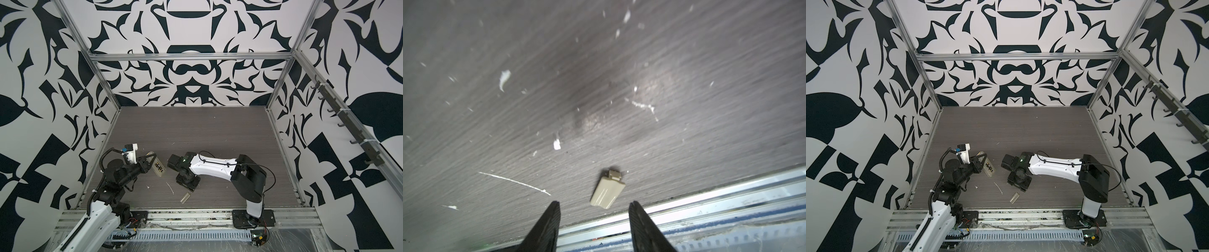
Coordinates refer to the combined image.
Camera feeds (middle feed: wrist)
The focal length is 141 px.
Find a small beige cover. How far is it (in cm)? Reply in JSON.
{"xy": [608, 189], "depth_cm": 14.2}
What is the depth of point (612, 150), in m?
0.126
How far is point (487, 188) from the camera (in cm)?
16.4
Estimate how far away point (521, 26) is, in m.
0.082
